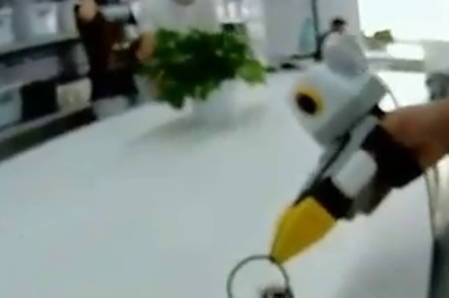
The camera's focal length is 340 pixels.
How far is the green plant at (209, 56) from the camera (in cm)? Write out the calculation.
Real size ≈ 29.6 cm
Edge pixels: (147, 76), (249, 45)
Size in pixels = √((249 − 147)² + (76 − 45)²) = 107 px
Depth = focal length × real size / size in pixels = 340 × 29.6 / 107 = 94.1 cm
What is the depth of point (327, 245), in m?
0.39
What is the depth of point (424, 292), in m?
0.29
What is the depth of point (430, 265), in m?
0.33
